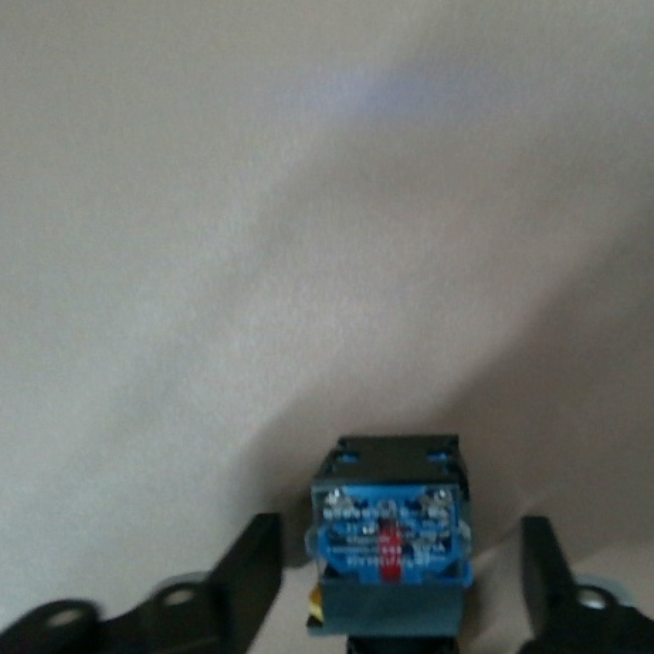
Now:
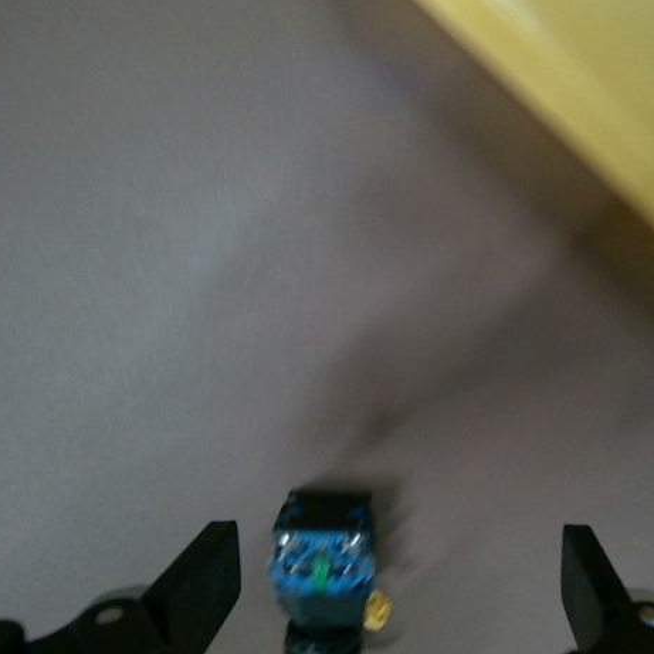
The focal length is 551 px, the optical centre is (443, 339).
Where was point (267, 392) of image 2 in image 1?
out of view
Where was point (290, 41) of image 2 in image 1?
out of view
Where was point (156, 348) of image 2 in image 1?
[636, 435]
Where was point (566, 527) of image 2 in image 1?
on the gripper
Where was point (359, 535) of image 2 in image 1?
moved
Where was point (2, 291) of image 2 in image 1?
[441, 360]
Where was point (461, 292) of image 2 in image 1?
out of view
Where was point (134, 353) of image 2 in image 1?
[605, 442]
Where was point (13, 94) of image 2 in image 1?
[498, 93]
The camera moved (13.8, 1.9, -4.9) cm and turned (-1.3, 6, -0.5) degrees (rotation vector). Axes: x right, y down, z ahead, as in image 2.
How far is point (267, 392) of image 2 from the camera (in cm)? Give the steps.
In image 1: out of view, so can't triangulate
Depth ≈ 20.3 cm
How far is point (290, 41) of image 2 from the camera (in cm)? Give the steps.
In image 1: out of view, so can't triangulate
Depth ≈ 17.6 cm
